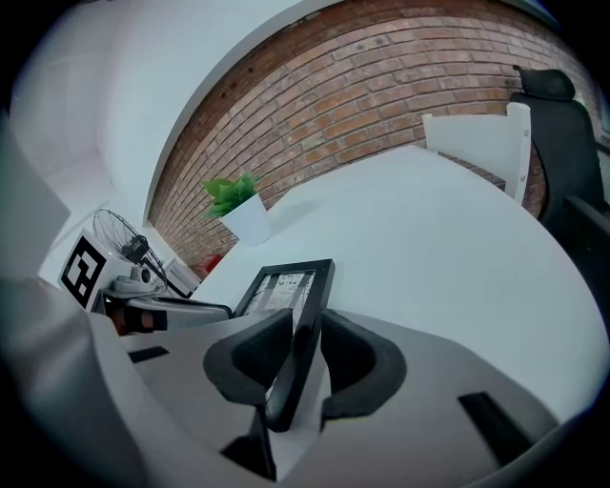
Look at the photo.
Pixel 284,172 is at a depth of 705 millimeters.
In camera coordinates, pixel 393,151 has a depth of 461 millimeters.
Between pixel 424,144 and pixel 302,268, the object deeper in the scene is pixel 424,144.
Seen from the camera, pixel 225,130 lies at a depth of 620 millimeters.
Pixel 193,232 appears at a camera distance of 1338 millimeters.
